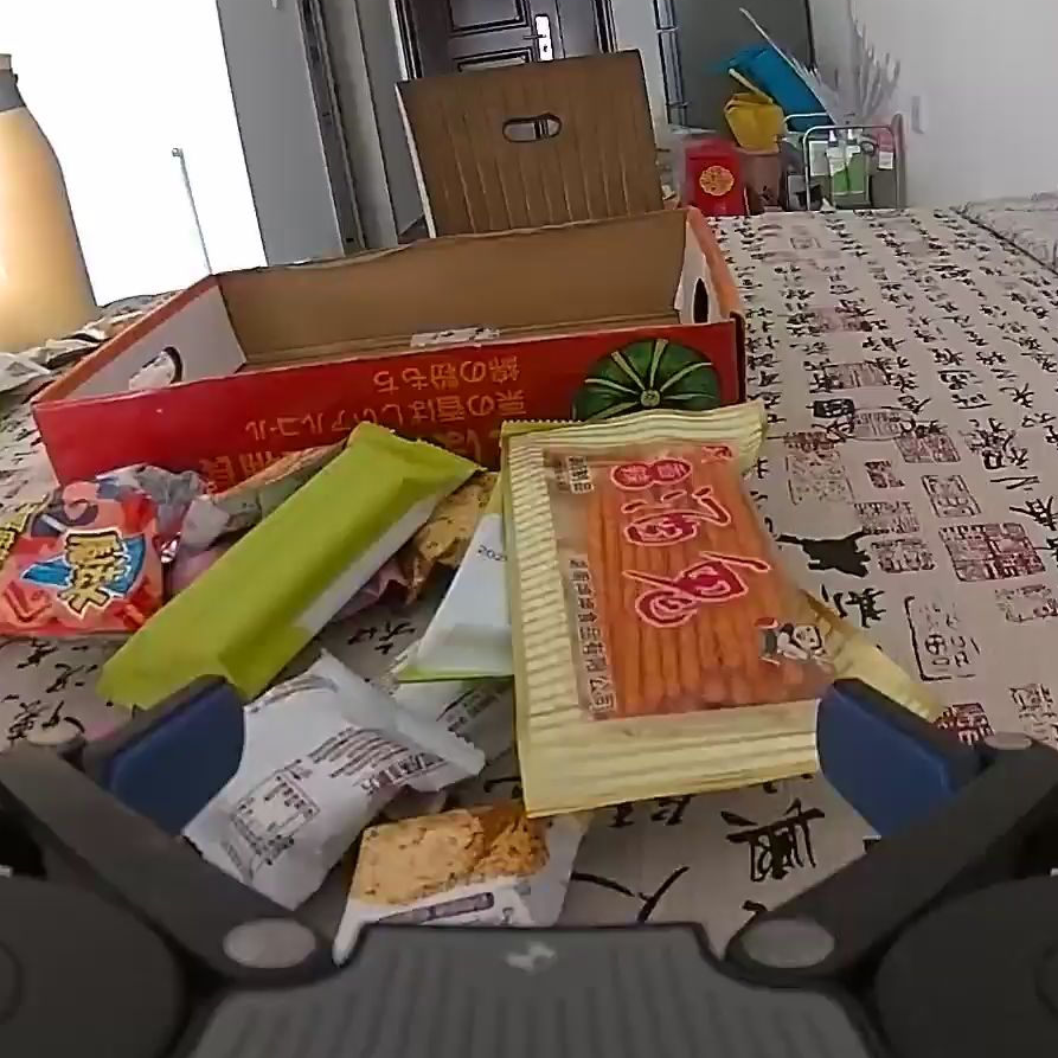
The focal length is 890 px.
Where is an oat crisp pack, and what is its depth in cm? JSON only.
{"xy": [672, 661], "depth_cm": 19.8}
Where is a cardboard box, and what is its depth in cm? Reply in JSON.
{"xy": [442, 373], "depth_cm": 34.3}
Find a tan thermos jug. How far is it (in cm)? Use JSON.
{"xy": [0, 191], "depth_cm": 70.4}
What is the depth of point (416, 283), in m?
0.554
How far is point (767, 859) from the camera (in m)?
0.191
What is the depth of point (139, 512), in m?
0.317
